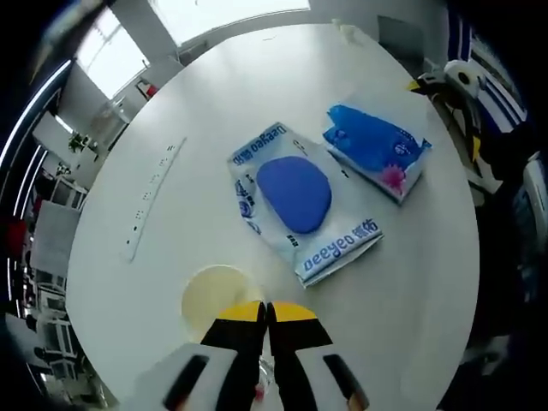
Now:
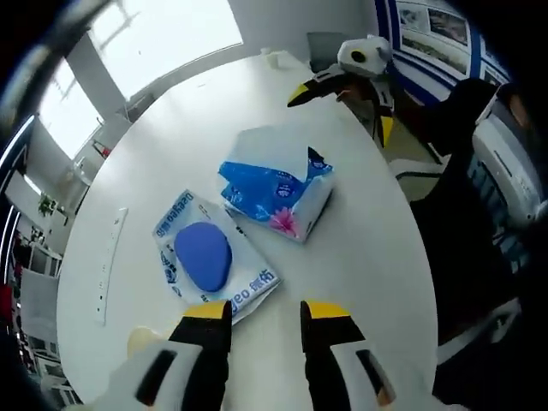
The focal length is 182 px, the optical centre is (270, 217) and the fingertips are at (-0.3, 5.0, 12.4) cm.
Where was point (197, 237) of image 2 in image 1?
[290, 172]
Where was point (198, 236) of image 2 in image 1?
[291, 171]
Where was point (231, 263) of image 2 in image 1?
[330, 206]
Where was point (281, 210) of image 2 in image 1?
[392, 166]
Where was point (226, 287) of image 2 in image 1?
[322, 230]
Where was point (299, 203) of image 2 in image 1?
[414, 165]
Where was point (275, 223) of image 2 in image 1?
[386, 176]
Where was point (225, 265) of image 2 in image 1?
[324, 207]
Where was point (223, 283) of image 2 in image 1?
[318, 226]
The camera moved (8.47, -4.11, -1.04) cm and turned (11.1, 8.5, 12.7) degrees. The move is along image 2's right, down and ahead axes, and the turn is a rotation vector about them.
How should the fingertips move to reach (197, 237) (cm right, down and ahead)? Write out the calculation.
Match in image 1: (290, 172)
Lens distortion: too large to triangulate
Depth ≈ 23.5 cm
Right of the camera ≈ -10.0 cm
Down from the camera ≈ 2.8 cm
From the fingertips = (right, down, depth) - fingertips = (-10.0, 2.8, 23.5) - (-0.3, 5.0, 12.4) = (-9.7, -2.2, 11.1) cm
Is that point where the fingertips would close? no
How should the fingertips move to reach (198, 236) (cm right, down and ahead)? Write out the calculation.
Match in image 1: (291, 171)
Lens distortion: too large to triangulate
Depth ≈ 23.5 cm
Right of the camera ≈ -9.9 cm
Down from the camera ≈ 2.7 cm
From the fingertips = (right, down, depth) - fingertips = (-9.9, 2.7, 23.5) - (-0.3, 5.0, 12.4) = (-9.6, -2.3, 11.1) cm
Is that point where the fingertips would close? no
